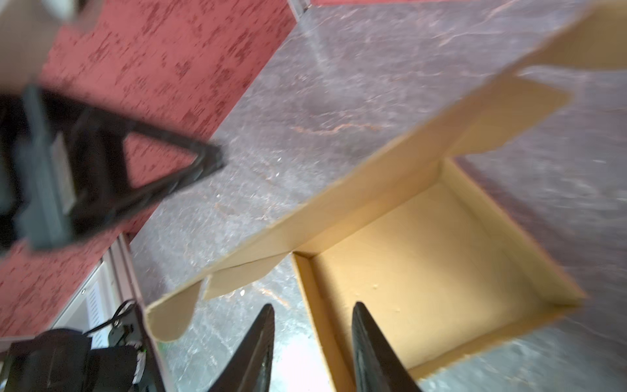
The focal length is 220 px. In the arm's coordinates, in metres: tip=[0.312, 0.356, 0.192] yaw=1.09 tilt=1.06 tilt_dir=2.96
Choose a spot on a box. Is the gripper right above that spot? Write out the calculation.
Box: at (403, 241)
Where the gripper would land: (384, 320)
Gap right in the image ≈ 0.034 m
Gap up in the image ≈ 0.074 m
Image right, in the arm's axes = (cos(yaw), sin(yaw)) = (cos(1.09), sin(1.09)) = (0.462, 0.887)
Image up, in the arm's axes = (-sin(yaw), cos(yaw)) = (-0.887, 0.462)
Move = gap right × image right + gap up × image up = 0.034 × (0.462, 0.887) + 0.074 × (-0.887, 0.462) = (-0.050, 0.064) m
Target = tip + move = (0.312, 0.356) + (-0.050, 0.064) = (0.262, 0.420) m
Length of the move = √((-0.050)² + 0.064²) = 0.081 m
Lined up (within 0.02 m)? 0.081 ≥ 0.02, so no
